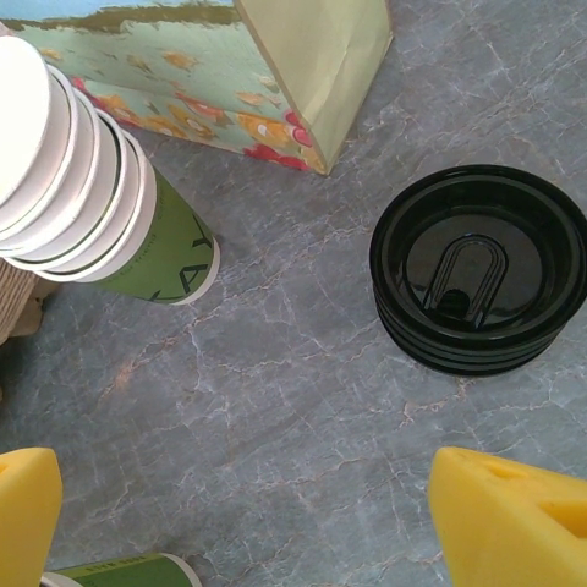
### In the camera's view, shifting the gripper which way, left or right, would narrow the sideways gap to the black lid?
right

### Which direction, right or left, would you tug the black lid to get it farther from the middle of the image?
right

